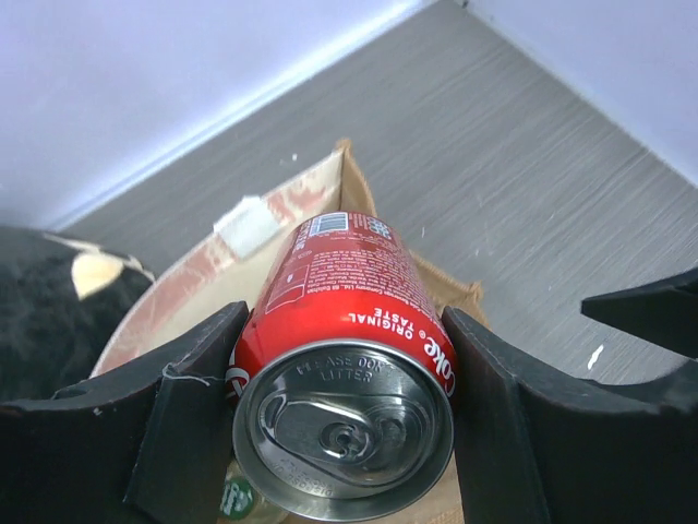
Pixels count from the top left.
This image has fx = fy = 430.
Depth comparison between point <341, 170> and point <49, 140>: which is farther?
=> I'd go with point <49, 140>.
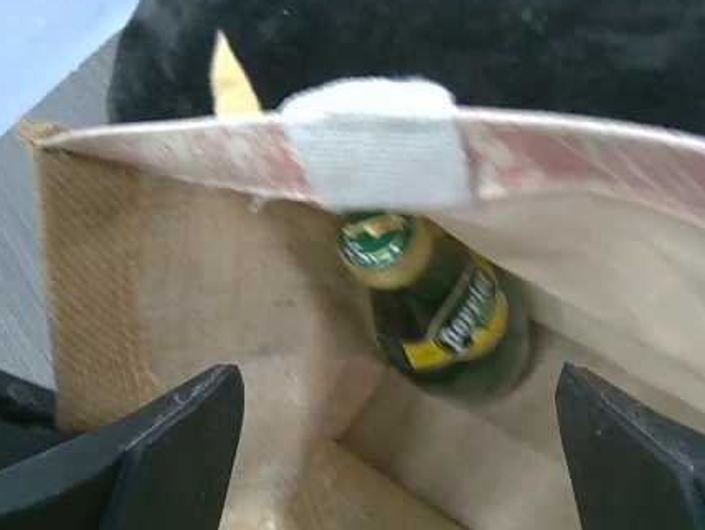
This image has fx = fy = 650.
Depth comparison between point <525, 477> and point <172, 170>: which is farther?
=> I'd go with point <525, 477>.
